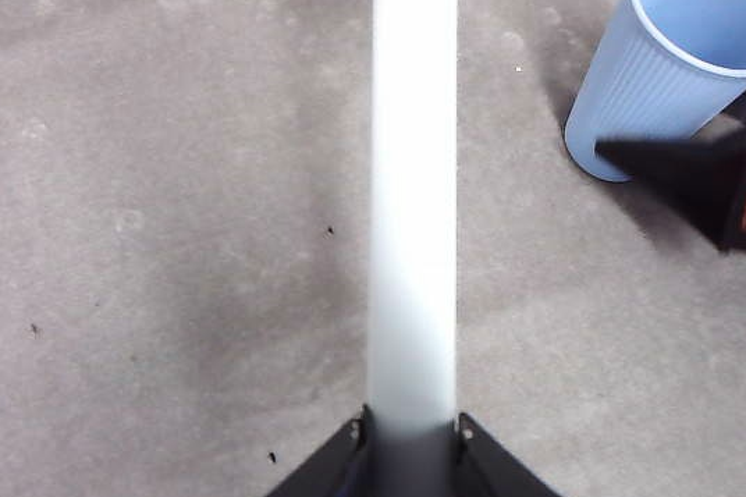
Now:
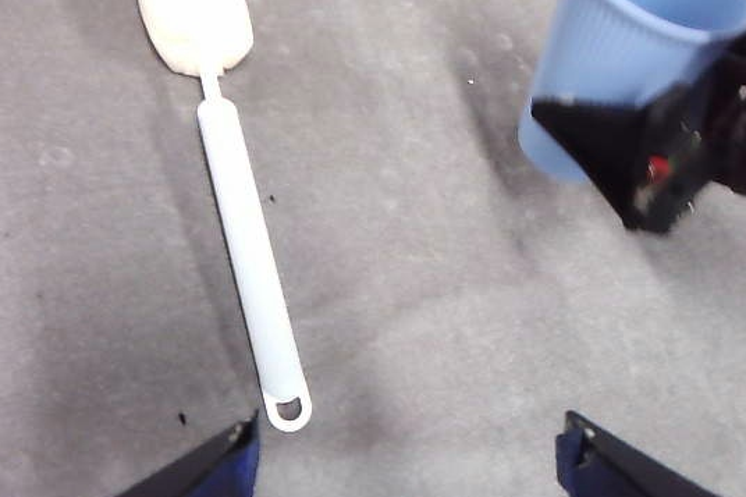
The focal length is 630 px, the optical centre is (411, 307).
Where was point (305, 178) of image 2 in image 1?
[360, 204]
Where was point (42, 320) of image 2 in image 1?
[139, 381]
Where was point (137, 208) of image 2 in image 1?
[208, 260]
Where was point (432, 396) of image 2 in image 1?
[503, 411]
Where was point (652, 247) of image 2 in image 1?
hidden
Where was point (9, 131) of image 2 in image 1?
[85, 202]
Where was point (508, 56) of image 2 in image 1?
[557, 31]
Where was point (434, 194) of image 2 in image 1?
[490, 199]
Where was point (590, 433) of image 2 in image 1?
on the gripper
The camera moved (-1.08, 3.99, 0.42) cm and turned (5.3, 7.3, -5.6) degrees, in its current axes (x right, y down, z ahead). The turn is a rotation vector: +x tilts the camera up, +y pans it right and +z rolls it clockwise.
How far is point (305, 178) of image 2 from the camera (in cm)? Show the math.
Same point in image 1: (360, 204)
Lens distortion: small
With the camera's turn undone = (360, 204) rotated by (-5.3, -7.3, 5.6) degrees = (287, 253)
Shift in y = 253 − 178 = 75 px
Pixels from centre = 253 − 307 = -54 px
Depth = (focal length × move down − pixels from centre × move ahead) / shift = (630 × 3.99 − (-54) × 0.42) / 75 = (2513.7 − (-22.68)) / 75 = 2536.38 / 75 = 33.8 cm
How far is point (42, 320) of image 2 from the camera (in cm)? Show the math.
Same point in image 1: (139, 381)
Lens distortion: small
With the camera's turn undone = (139, 381) rotated by (-5.3, -7.3, 5.6) degrees = (23, 415)
Shift in y = 415 − 320 = 95 px
Pixels from centre = 415 − 307 = 108 px
Depth = (focal length × move down − pixels from centre × move ahead) / shift = (630 × 3.99 − 108 × 0.42) / 95 = (2513.7 − 45.36) / 95 = 2468.34 / 95 = 26.0 cm
